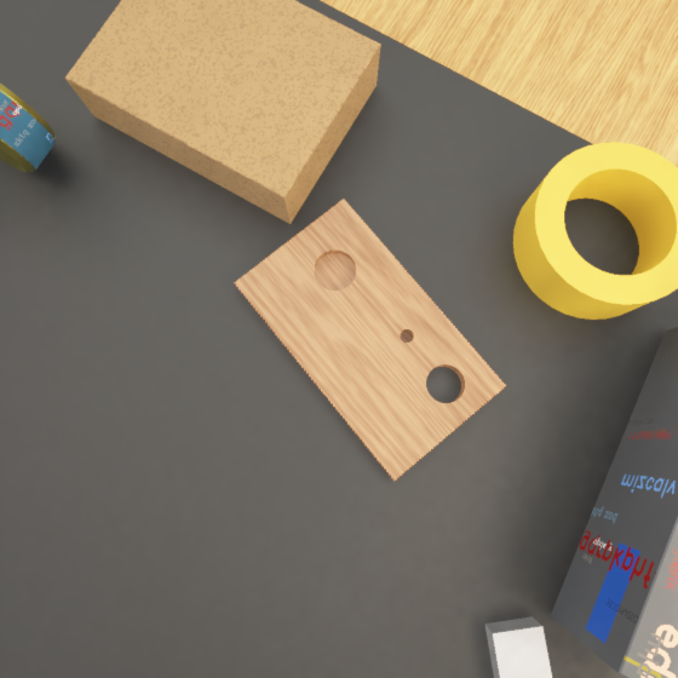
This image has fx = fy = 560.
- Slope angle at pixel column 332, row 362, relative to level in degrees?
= 0
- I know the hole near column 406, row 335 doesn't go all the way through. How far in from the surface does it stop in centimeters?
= 1
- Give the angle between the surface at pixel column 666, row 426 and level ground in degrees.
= 90
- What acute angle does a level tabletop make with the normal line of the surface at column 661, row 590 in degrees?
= 90
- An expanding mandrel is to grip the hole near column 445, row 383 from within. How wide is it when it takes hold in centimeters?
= 3
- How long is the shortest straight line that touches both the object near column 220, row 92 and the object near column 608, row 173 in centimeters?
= 15
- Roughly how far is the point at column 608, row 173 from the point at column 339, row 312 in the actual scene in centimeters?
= 21
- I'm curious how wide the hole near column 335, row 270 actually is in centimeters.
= 3
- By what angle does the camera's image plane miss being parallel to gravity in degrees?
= 80
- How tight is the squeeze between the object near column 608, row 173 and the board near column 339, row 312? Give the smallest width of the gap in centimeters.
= 7
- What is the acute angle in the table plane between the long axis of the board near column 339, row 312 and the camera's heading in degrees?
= 40
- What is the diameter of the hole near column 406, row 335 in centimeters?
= 1
